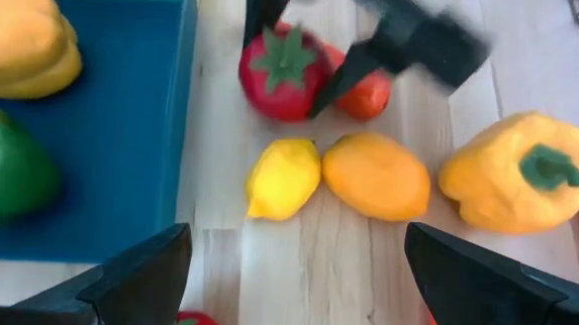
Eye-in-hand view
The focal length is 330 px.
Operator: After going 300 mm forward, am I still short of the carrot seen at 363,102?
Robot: no
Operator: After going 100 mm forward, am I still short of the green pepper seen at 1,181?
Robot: no
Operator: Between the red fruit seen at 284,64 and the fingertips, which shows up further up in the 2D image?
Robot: the red fruit seen at 284,64
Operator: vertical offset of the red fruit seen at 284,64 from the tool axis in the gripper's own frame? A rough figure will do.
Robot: up: 6 cm
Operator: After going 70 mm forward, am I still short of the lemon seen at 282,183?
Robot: yes
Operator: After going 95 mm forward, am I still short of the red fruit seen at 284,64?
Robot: yes
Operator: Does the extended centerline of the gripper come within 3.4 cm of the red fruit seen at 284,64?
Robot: no
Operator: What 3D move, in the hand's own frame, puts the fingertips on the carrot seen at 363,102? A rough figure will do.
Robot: right: 6 cm, up: 3 cm, forward: 17 cm
